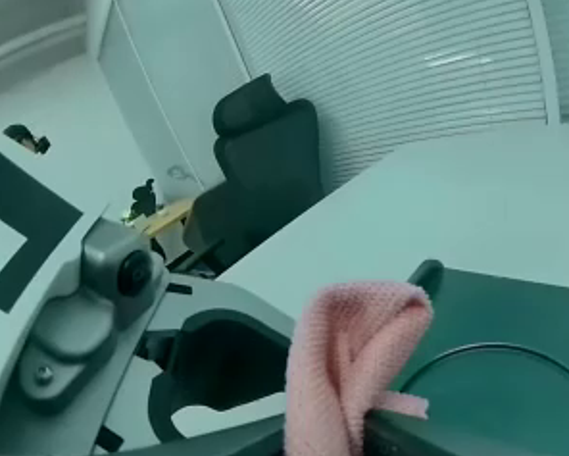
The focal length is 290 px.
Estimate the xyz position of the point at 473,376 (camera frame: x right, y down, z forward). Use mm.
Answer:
(75, 60, 92)

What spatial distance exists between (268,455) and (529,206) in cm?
37.6

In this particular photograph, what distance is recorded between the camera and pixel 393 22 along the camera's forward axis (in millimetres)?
690

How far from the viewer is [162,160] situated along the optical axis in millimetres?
2530

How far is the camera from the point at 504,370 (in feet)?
0.28

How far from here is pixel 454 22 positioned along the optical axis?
22.60 inches

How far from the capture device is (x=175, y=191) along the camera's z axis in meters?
2.71

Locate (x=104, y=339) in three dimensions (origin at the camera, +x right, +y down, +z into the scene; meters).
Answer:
(-0.060, 0.034, 0.087)

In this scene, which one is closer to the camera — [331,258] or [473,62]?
[331,258]

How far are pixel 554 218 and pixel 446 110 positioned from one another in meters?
0.59

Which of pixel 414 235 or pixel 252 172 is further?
pixel 252 172

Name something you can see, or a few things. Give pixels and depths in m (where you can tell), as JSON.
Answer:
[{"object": "pink knitted cloth", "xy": [337, 395]}, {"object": "black office chair", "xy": [270, 152], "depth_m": 1.129}]

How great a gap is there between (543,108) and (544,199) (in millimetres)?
459

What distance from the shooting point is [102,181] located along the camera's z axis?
2.67 metres

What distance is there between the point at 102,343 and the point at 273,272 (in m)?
0.34

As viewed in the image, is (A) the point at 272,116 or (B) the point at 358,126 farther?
(A) the point at 272,116

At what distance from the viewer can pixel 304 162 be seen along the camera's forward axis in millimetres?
1074

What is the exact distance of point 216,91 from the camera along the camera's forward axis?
1.47 meters
